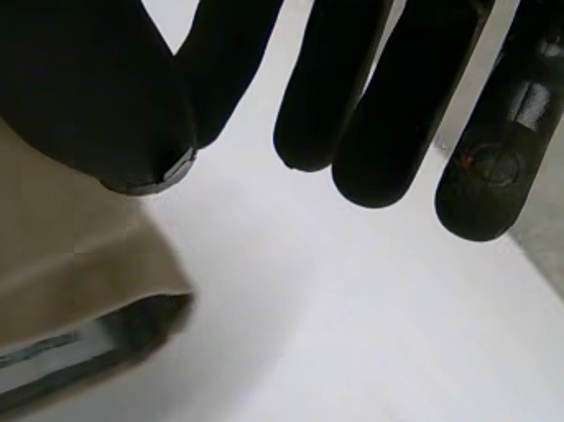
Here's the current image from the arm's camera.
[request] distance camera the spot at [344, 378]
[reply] approx. 306 mm
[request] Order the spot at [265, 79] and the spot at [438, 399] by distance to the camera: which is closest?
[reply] the spot at [438, 399]
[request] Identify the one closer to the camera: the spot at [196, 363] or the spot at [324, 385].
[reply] the spot at [196, 363]
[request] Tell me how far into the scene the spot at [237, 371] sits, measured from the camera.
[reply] approx. 261 mm
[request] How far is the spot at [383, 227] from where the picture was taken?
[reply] approx. 435 mm
